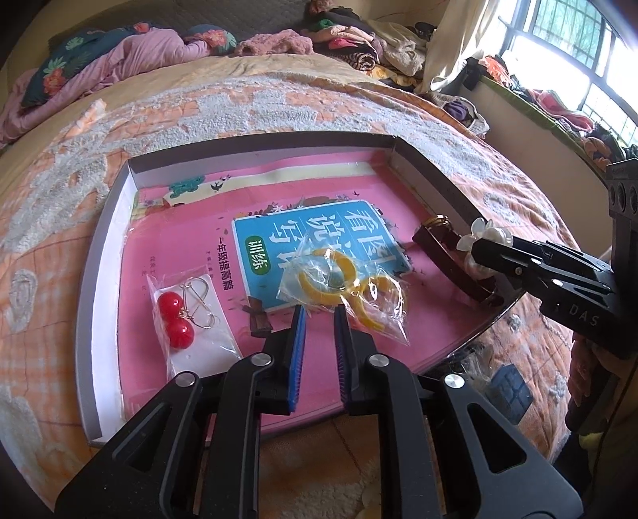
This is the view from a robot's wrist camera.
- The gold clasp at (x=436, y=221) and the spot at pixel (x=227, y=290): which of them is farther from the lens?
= gold clasp at (x=436, y=221)
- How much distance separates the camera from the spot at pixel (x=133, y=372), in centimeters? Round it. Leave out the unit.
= 10
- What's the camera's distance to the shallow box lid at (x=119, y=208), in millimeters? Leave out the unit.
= 148
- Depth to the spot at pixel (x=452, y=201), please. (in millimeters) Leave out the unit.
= 214
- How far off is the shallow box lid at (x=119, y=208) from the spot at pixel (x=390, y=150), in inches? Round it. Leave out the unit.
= 11
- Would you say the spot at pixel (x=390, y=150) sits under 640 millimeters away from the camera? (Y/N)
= Y
